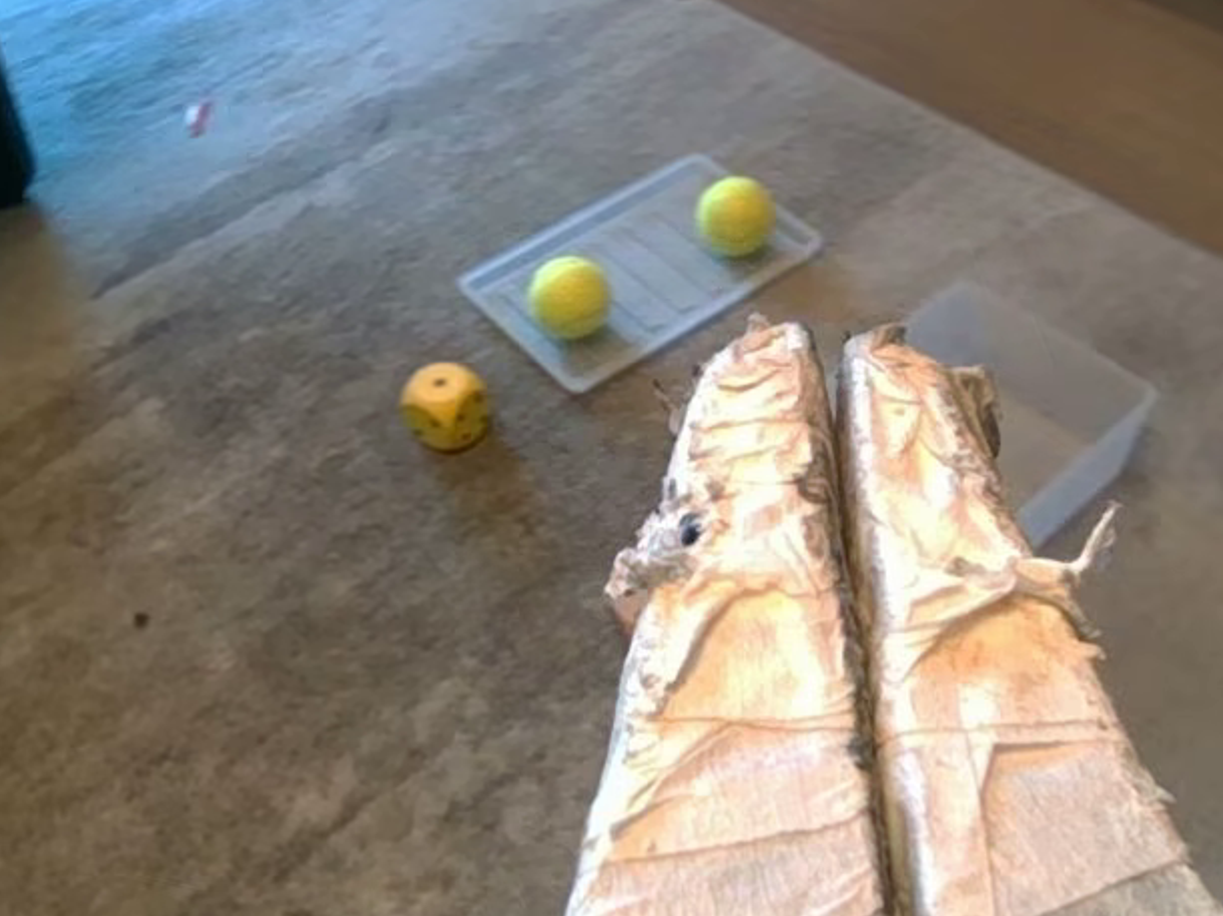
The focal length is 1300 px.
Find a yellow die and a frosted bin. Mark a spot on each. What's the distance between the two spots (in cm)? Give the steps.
Yellow die: at (440, 399), depth ≈ 96.6 cm
Frosted bin: at (1073, 405), depth ≈ 95.6 cm
Difference across the image ≈ 47.1 cm
Depth difference = 96.6 - 95.6 = 1.0 cm
Straight-line distance = sqrt(difference across the image^2 + depth difference^2) = sqrt(47.1^2 + 1.0^2) = 47.1 cm
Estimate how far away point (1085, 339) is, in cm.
103.1
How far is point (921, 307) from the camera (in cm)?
97.2
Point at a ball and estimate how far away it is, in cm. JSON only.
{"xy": [574, 295], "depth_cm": 102.7}
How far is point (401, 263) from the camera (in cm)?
115.6
